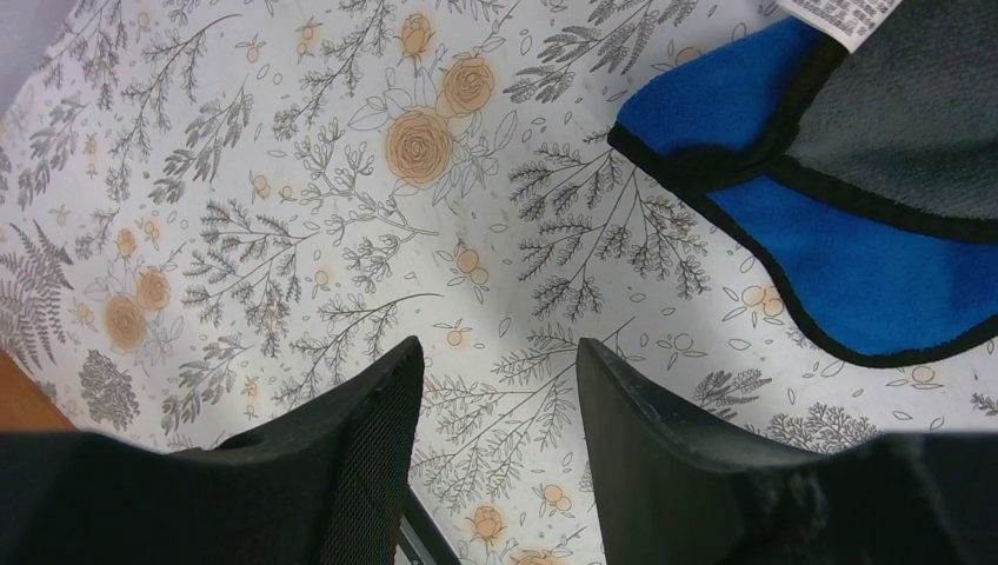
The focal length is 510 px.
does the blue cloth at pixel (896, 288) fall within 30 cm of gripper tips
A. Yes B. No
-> A
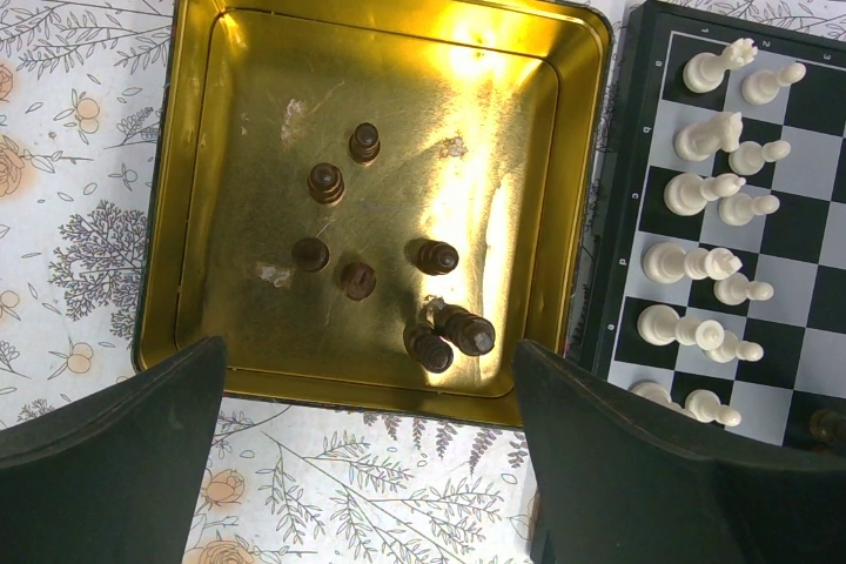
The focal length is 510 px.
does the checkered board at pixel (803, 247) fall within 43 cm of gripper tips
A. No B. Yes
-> B
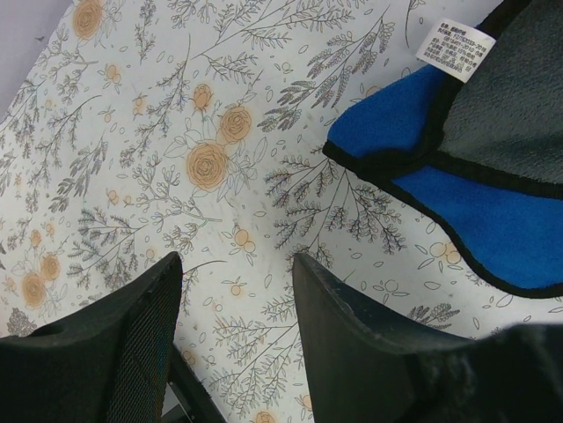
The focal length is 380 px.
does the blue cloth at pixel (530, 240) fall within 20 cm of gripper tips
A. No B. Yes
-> B
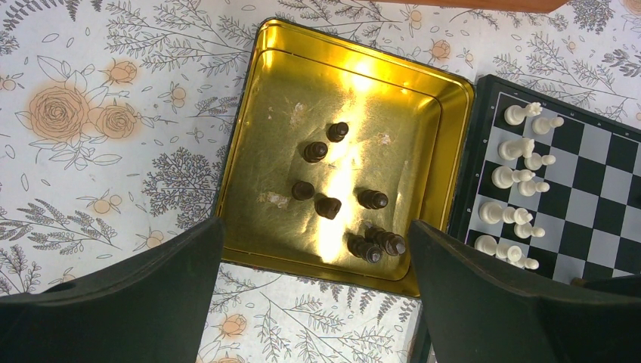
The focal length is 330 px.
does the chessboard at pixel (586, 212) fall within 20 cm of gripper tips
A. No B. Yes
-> A
